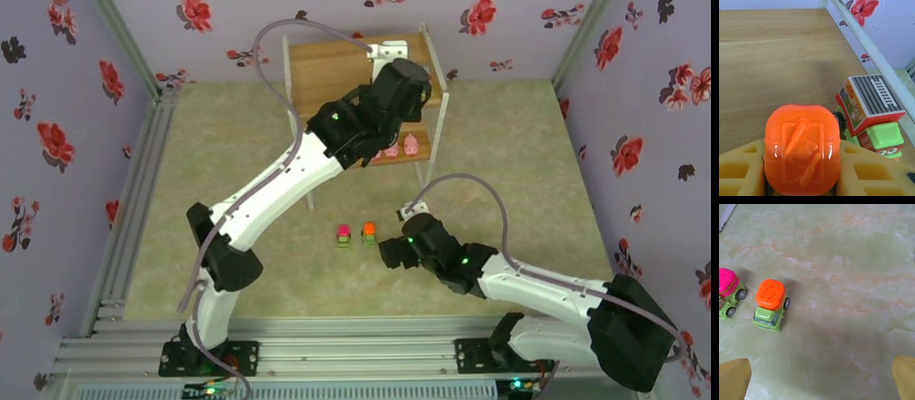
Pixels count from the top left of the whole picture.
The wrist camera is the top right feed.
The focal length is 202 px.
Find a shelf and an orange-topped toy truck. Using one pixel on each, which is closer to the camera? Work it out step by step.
Shelf: at (726, 65), depth ≈ 16.1 cm
Orange-topped toy truck: at (801, 145), depth ≈ 6.6 cm
Compare the depths: 6.6 < 16.1
Answer: orange-topped toy truck
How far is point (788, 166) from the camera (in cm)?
6.5
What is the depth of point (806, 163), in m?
0.07
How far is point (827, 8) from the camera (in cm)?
24.0
